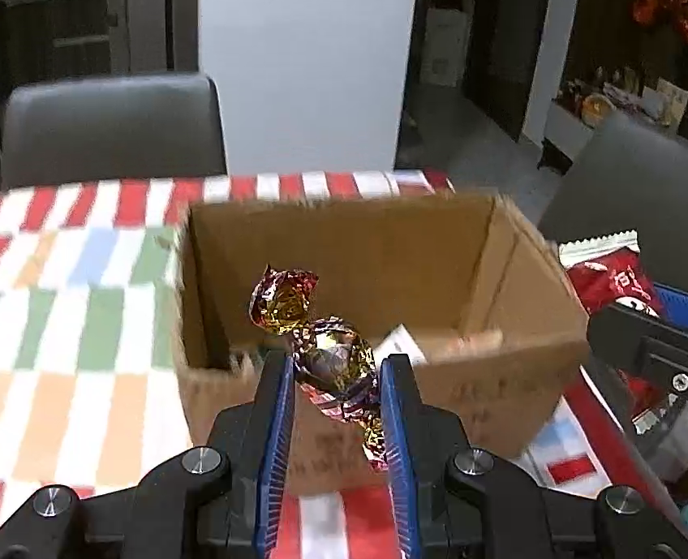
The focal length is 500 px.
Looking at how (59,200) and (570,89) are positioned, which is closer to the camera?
(59,200)

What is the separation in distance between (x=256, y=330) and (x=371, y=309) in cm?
9.5

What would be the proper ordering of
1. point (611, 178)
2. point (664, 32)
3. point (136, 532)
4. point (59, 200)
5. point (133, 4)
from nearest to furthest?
point (136, 532) < point (59, 200) < point (611, 178) < point (133, 4) < point (664, 32)

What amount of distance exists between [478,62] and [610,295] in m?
3.500

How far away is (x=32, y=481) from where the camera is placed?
292 millimetres

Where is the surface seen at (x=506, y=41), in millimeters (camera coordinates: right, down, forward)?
(1046, -1494, 2797)

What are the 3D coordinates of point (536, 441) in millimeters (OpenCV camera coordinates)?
(154, 132, 365)

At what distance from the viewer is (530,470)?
1.128ft

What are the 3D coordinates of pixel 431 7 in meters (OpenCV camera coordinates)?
(0.632, -1.922, 3.140)

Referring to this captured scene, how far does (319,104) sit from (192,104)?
2.402ft

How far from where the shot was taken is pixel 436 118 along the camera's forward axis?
2.914 meters

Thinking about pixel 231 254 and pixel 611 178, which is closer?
pixel 231 254

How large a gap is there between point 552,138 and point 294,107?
5.155ft

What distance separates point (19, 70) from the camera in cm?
268.0

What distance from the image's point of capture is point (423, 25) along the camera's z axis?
3.197 m

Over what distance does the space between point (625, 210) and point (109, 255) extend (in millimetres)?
733

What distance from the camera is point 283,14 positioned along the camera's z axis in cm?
119.0

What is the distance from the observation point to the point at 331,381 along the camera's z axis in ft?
0.392

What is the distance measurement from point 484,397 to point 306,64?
123.6 cm

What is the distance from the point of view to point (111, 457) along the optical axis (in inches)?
12.67

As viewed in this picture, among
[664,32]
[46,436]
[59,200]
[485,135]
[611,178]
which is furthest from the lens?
[485,135]

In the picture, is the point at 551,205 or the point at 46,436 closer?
the point at 46,436

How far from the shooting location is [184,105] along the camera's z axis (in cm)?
70.4
